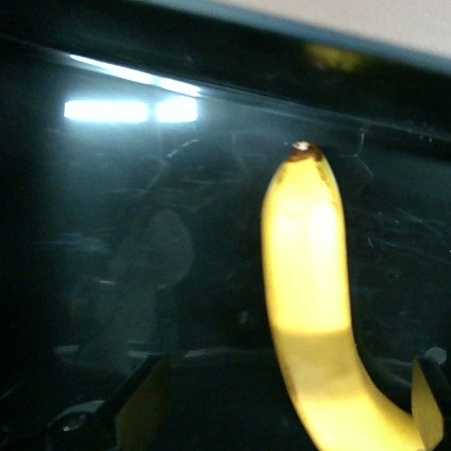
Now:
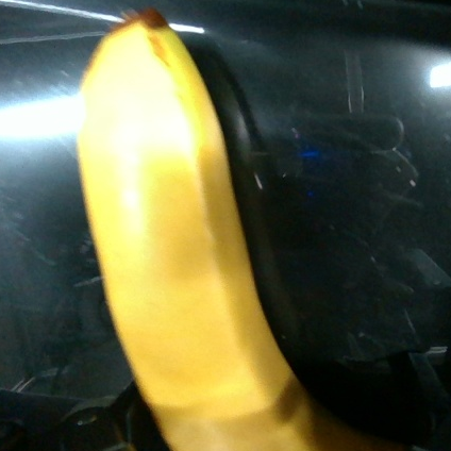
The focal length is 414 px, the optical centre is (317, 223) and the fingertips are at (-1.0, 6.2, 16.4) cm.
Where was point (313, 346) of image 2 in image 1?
[373, 351]
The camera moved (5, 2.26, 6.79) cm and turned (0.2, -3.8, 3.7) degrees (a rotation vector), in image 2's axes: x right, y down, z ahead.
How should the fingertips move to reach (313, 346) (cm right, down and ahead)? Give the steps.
In image 1: (373, 351)
Lens distortion: small
Corrected for the turn = (373, 351) rotated by (-0.2, 3.8, -3.7) degrees = (410, 349)
Parallax in x = 410 − 313 = 97 px
Pixels from centre = 410 − 317 = 93 px
Depth = (focal length × move right − pixels from centre × move ahead) ÷ parallax = (414 × 5 − 93 × 6.79) ÷ 97 = (2070 − 631.47) ÷ 97 = 1438.53 ÷ 97 = 14.8 cm
Right of the camera = (x − centre x) × depth ÷ focal length = (313 − 317) × 14.8 ÷ 414 = -0.1 cm
Down from the camera = (y − centre y) × depth ÷ focal length = (346 − 223) × 14.8 ÷ 414 = 4.4 cm
From the fingertips = (right, down, depth) − fingertips = (-0.1, 4.4, 14.8) − (-1.0, 6.2, 16.4) = (0.9, -1.8, -1.6) cm
Between the fingers? no
